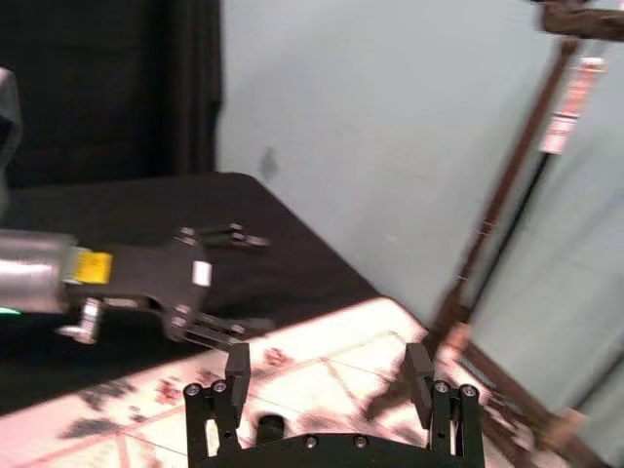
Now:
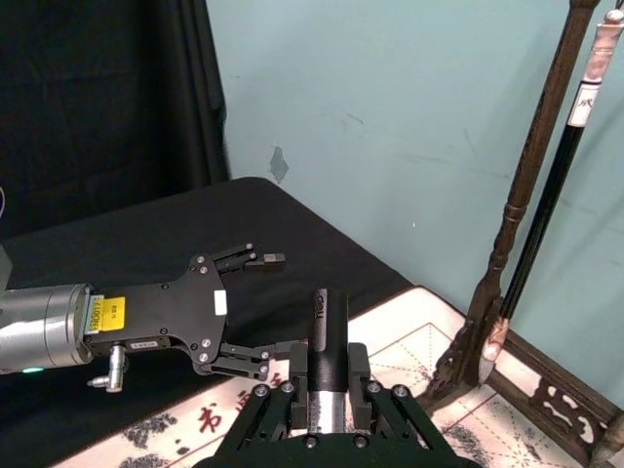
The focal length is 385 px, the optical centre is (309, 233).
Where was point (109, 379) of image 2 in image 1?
[84, 330]
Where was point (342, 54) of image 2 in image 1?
[348, 68]
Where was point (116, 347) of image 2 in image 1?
[94, 300]
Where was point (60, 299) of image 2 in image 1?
[48, 245]
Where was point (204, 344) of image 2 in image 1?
[181, 309]
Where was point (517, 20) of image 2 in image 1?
[510, 63]
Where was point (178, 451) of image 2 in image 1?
[132, 418]
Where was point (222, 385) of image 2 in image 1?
[183, 361]
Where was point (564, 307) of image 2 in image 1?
[517, 329]
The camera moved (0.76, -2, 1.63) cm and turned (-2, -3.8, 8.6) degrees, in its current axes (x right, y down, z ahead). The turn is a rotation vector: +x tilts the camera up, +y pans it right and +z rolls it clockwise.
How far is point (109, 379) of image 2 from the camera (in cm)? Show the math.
Same point in image 1: (84, 330)
Lens distortion: small
Corrected for the turn = (84, 330) rotated by (2, 3.8, -8.6) degrees = (134, 342)
Disparity in y = 342 - 379 = -37 px
Pixels from centre = 342 - 233 = 109 px
Depth = (focal length * move down - pixels from centre * move ahead) / disparity = (385 * (-2) - 109 * 1.63) / (-37) = (-770 - 177.67) / (-37) = -947.67 / (-37) = 25.6 cm
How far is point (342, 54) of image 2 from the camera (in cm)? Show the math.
Same point in image 1: (348, 68)
Lens distortion: small
Corrected for the turn = (348, 68) rotated by (2, 3.8, -8.6) degrees = (348, 45)
Disparity in y = 45 - 54 = -9 px, too small to triangulate
Depth by eye: about 51.7 cm
